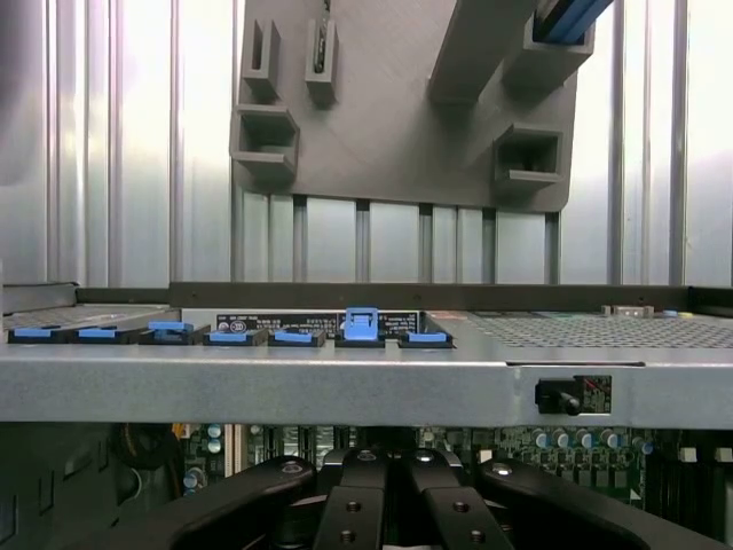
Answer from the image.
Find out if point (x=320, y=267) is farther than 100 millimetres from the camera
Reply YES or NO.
YES
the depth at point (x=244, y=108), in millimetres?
237 millimetres
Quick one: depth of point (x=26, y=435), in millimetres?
155 millimetres
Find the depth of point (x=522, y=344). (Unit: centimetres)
14.6 centimetres
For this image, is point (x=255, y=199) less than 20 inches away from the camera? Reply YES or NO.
YES
